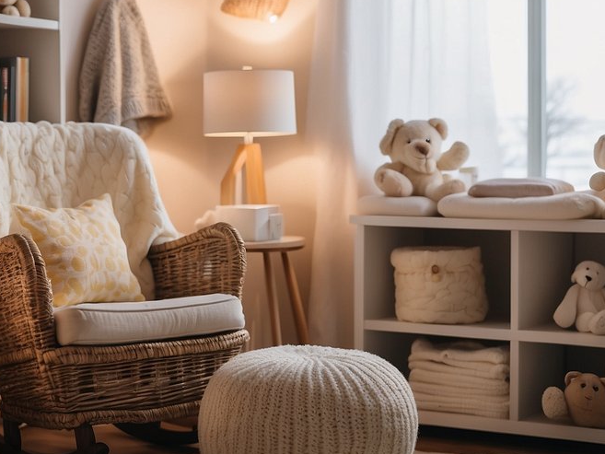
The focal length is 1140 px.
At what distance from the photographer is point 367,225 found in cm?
375

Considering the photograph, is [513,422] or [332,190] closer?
[513,422]

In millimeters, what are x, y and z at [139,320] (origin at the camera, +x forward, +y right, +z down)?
(2840, -408, 233)

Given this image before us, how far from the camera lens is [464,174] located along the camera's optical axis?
3.90m

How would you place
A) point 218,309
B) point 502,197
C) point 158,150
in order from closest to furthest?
1. point 218,309
2. point 502,197
3. point 158,150

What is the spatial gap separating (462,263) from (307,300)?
3.16 feet

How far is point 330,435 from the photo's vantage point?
263cm

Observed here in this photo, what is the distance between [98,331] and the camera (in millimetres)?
2776

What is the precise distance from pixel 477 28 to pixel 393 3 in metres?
0.33

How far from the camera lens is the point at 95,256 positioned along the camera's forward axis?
10.3 ft

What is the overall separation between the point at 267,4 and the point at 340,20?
0.33m

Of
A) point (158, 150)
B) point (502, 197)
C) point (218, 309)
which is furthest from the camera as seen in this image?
point (158, 150)

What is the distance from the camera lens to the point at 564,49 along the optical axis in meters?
4.04

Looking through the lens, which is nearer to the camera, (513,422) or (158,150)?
(513,422)

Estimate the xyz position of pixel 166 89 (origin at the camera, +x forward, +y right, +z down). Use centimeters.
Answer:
(436, -53, -53)

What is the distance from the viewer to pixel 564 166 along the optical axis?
13.2 feet

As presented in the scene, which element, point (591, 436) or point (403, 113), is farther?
point (403, 113)

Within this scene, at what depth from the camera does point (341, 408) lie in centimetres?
263

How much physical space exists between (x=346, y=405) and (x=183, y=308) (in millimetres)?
551

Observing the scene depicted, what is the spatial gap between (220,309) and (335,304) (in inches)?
48.3

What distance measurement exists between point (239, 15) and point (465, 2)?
90 centimetres

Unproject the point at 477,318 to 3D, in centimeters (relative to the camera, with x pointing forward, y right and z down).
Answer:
(365, 55, 28)

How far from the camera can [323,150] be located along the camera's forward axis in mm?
4208
